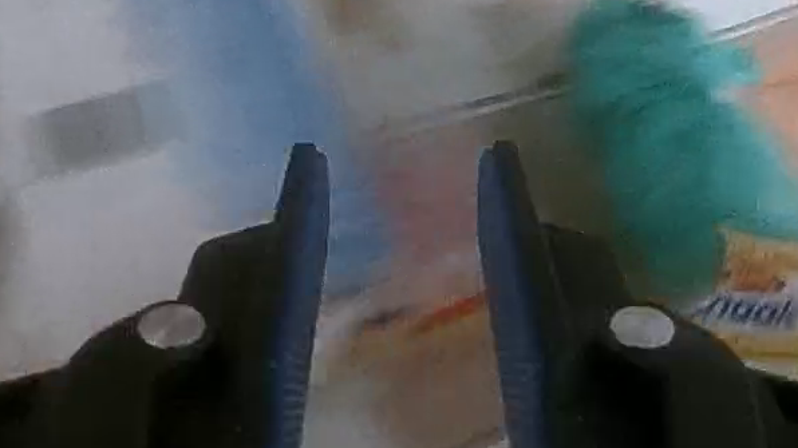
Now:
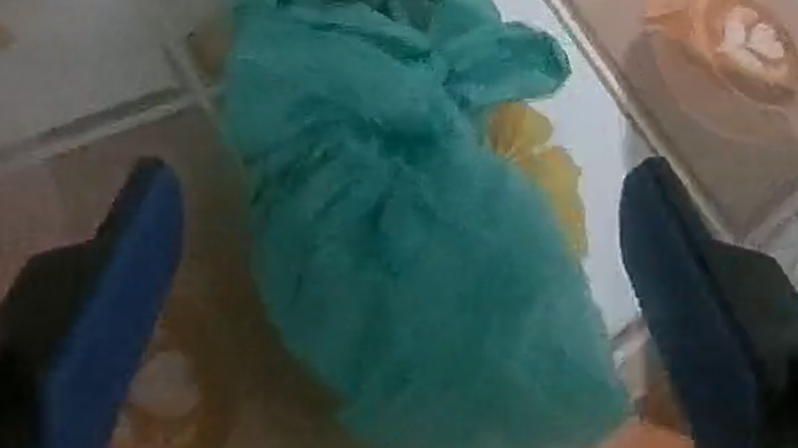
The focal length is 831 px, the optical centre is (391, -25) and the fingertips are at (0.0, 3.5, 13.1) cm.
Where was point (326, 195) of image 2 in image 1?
[664, 122]
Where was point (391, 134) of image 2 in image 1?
[702, 89]
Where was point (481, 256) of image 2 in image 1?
[756, 155]
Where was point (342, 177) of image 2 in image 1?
[674, 111]
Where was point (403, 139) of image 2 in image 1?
[703, 94]
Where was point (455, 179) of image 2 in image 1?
[733, 113]
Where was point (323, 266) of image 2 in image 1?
[668, 159]
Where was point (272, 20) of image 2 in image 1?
[617, 32]
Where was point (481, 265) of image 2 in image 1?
[756, 160]
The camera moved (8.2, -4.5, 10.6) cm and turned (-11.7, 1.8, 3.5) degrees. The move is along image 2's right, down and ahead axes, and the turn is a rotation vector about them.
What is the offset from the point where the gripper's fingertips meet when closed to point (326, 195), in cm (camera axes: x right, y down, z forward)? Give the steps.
Same point in image 1: (664, 122)
Lens distortion: too large to triangulate
Depth by eye: about 12.6 cm
Right of the camera = (x - centre x) * depth / focal length = (326 - 391) * 12.6 / 831 = -1.0 cm
Down from the camera = (y - centre y) * depth / focal length = (195 - (-25)) * 12.6 / 831 = 3.3 cm
From the fingertips = (right, down, depth) - fingertips = (-1.0, 3.3, 12.6) - (0.0, 3.5, 13.1) = (-1.0, -0.2, -0.5) cm
Would closing now pinch that exact spot? yes
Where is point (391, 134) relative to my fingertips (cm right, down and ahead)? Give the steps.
Same point in image 1: (702, 89)
Lens distortion: too large to triangulate
Depth by eye: about 13.0 cm
Right of the camera = (x - centre x) * depth / focal length = (391 - 391) * 13.0 / 831 = 0.0 cm
Down from the camera = (y - centre y) * depth / focal length = (134 - (-25)) * 13.0 / 831 = 2.5 cm
From the fingertips = (right, down, depth) - fingertips = (0.0, 2.5, 13.0) - (0.0, 3.5, 13.1) = (0.0, -1.0, -0.1) cm
Would closing now pinch that exact spot? yes
